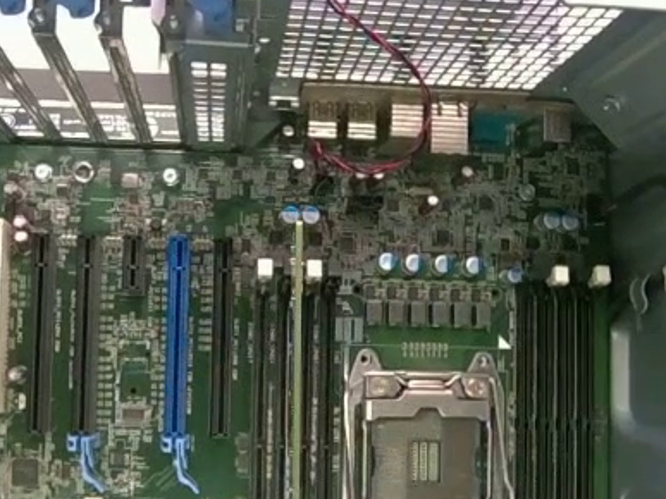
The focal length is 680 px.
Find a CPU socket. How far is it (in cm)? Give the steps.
Position in the image: (427, 486)
Endpoints: (345, 461), (506, 461)
Span in pixels = 506 - 345 = 161 px
True span: about 7.7 cm
Distance = focal length * true span / span in pixels = 680 * 7.7 / 161 = 32.5 cm
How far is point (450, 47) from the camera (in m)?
0.253
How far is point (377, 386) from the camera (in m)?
0.314
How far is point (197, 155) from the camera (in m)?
0.319
